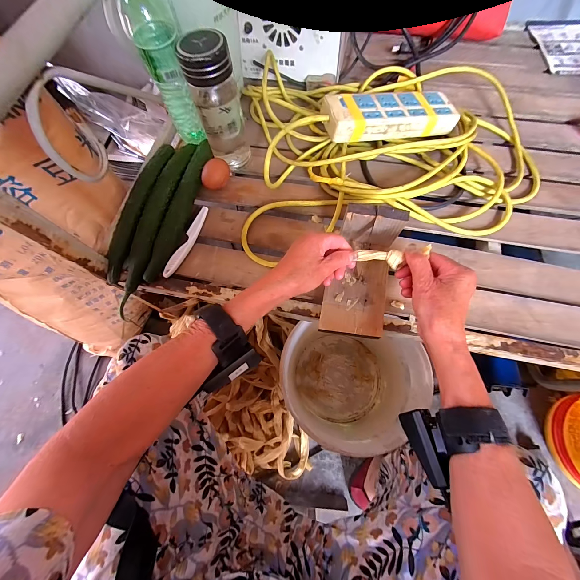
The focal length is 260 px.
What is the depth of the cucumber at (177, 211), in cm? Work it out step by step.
Edges: (208, 143), (151, 283)
Real span across the line of sight ≈ 25.6 cm
Apparent span = √((208 - 151)² + (283 - 143)²) = 151 px
Depth = focal length × real span / apparent span = 260 × 25.6 / 151 = 44.1 cm
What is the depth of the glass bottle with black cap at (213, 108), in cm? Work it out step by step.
Edges: (197, 29), (232, 171)
Real span across the line of sight ≈ 23.3 cm
Apparent span = √((232 - 197)² + (171 - 29)²) = 146 px
Depth = focal length × real span / apparent span = 260 × 23.3 / 146 = 41.5 cm
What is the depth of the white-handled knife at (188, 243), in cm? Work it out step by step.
Edges: (208, 208), (165, 278)
Real span across the line of sight ≈ 13.5 cm
Apparent span = √((208 - 165)² + (278 - 208)²) = 82 px
Depth = focal length × real span / apparent span = 260 × 13.5 / 82 = 42.8 cm
